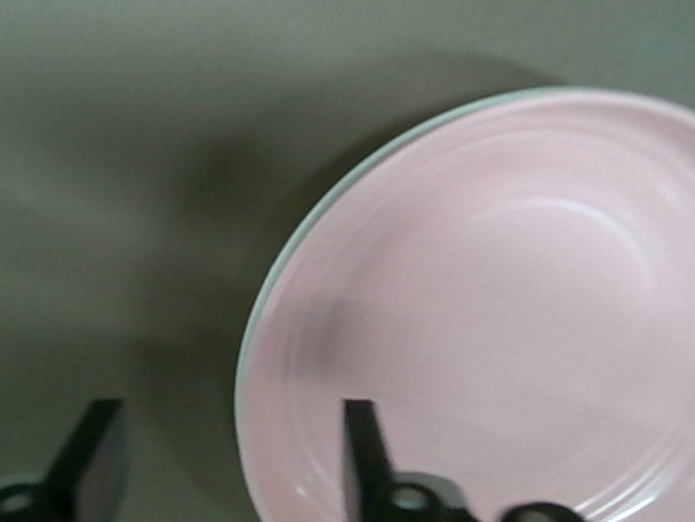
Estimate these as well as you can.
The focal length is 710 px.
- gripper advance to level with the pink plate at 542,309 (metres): 0.087
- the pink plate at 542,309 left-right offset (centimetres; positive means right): +10.5
